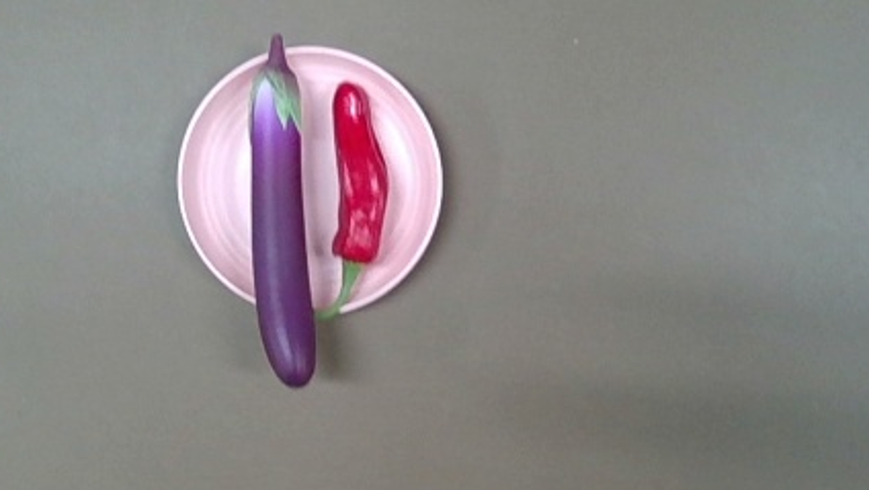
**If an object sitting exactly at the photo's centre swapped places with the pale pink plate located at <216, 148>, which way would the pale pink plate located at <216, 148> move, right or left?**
right

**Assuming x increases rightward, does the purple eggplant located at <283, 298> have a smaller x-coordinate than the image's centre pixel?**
yes

